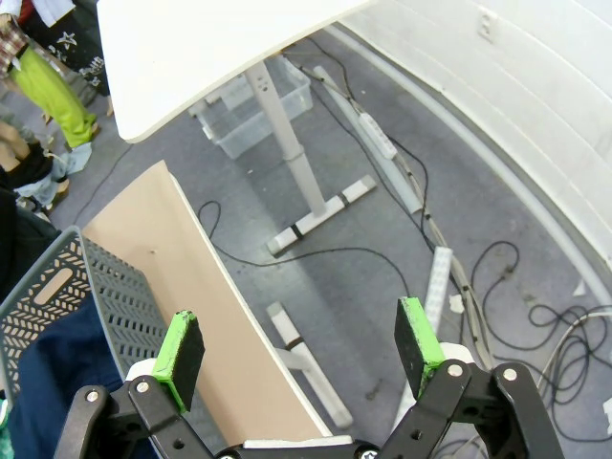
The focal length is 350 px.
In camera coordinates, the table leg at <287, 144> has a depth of 0.935 m.
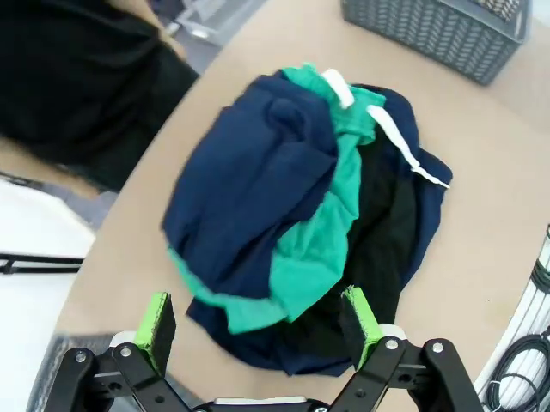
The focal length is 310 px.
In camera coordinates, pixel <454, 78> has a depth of 0.399 m.
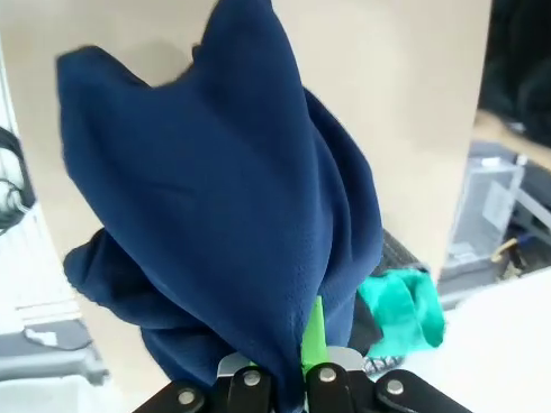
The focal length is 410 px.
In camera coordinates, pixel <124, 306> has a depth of 0.133 m.
